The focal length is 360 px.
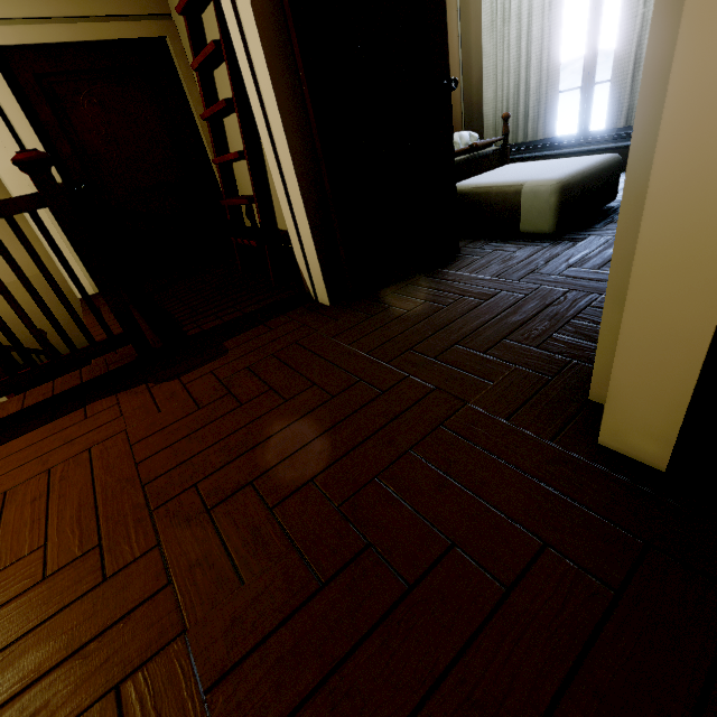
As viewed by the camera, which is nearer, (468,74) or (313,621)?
(313,621)

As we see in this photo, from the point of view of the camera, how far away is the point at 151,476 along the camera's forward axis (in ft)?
4.11

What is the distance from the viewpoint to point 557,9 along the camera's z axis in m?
3.44

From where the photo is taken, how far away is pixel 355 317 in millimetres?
2029

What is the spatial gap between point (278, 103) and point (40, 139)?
325 centimetres

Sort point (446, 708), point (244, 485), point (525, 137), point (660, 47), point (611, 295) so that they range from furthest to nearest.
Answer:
point (525, 137)
point (244, 485)
point (611, 295)
point (660, 47)
point (446, 708)

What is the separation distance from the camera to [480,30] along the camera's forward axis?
4.15 m

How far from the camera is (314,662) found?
0.70m

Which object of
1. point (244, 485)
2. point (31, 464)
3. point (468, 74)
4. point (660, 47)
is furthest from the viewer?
point (468, 74)

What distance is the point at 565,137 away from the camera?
401 centimetres

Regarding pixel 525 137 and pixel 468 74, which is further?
pixel 468 74

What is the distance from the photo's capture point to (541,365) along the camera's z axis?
1.34 meters

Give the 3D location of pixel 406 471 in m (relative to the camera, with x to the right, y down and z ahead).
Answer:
(0.14, 0.33, 1.05)

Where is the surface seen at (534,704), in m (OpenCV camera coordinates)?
(0.29, 0.57, 0.59)

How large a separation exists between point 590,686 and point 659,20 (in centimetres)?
119

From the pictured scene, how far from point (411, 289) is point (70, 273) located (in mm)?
1842

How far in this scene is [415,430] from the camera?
1.18 metres

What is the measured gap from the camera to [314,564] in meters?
0.87

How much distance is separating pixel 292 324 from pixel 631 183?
1667 mm

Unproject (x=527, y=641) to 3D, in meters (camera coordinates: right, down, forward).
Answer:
(0.31, 0.53, 0.67)

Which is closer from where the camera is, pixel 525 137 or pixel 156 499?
pixel 156 499

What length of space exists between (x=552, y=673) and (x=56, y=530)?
139 cm

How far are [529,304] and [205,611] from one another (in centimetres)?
173
